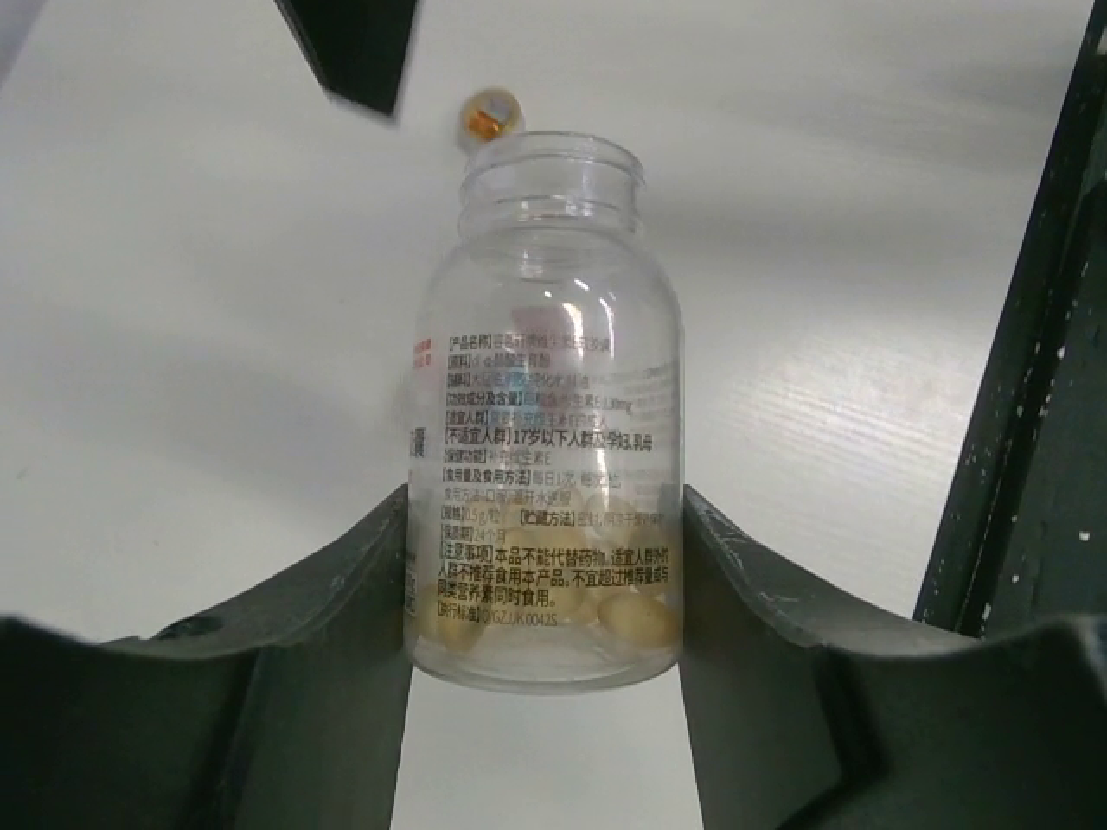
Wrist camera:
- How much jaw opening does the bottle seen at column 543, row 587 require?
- Approximately 4.7 cm.
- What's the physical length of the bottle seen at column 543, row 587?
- Approximately 9.3 cm.
